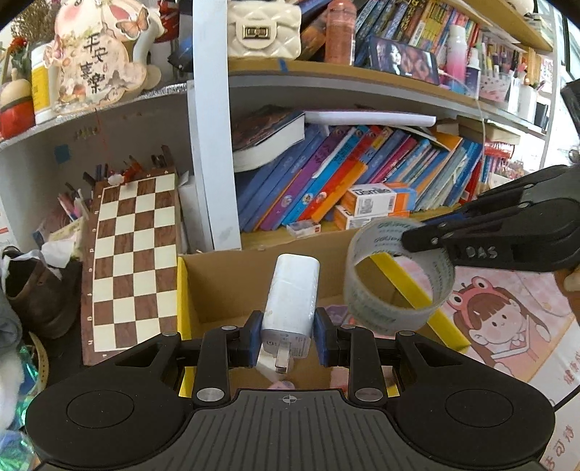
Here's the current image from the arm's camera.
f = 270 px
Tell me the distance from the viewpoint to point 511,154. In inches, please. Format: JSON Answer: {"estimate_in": 23.7}
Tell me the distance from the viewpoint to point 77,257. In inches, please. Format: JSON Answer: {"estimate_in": 13.5}
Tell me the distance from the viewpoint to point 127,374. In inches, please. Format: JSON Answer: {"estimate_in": 2.4}
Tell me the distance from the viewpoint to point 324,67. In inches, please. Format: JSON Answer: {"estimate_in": 11.5}
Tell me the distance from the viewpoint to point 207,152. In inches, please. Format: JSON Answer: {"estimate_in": 11.7}
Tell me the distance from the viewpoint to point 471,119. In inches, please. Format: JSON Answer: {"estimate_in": 22.3}
